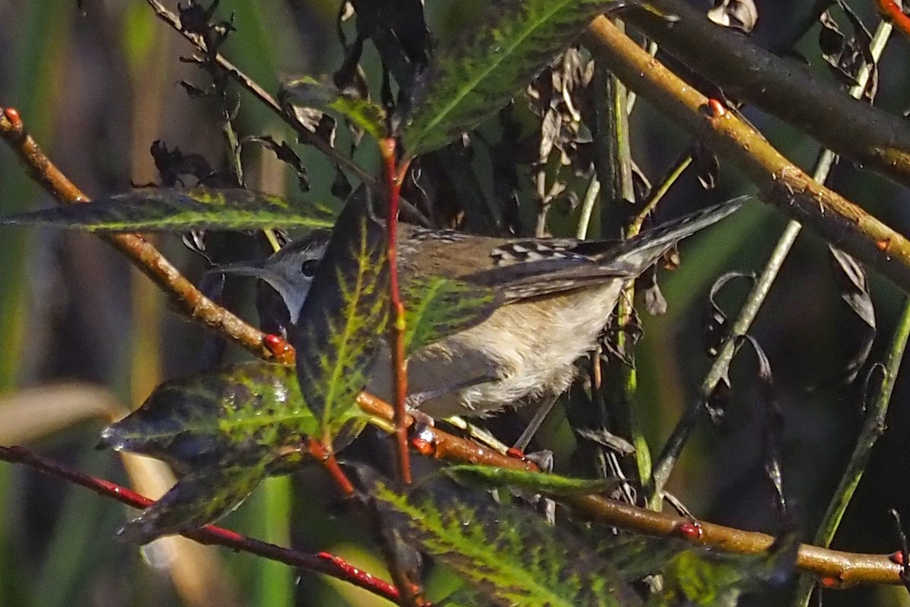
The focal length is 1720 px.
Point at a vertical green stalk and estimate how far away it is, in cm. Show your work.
Pixel: (609, 224)
Endpoints: (619, 23), (649, 501)
Span in pixels = sqrt((649 - 619)**2 + (501 - 23)**2) = 479 px
Actual span ~ 10.1 cm
Distance from the camera = focal length * actual span / span in pixels = 1720 * 10.1 / 479 = 36.3 cm
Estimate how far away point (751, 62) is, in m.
0.31
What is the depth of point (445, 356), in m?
0.41
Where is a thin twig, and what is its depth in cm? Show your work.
Pixel: (752, 299)
Endpoints: (658, 492), (887, 26)
Span in pixels = sqrt((887 - 658)**2 + (492 - 26)**2) = 519 px
Actual span ~ 11.0 cm
Distance from the camera = focal length * actual span / span in pixels = 1720 * 11.0 / 519 = 36.5 cm
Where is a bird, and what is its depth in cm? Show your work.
Pixel: (513, 331)
Endpoints: (262, 328), (746, 196)
Span in pixels = sqrt((746 - 262)**2 + (328 - 196)**2) = 502 px
Actual span ~ 12.0 cm
Distance from the camera = focal length * actual span / span in pixels = 1720 * 12.0 / 502 = 41.1 cm
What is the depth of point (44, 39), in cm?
47.9
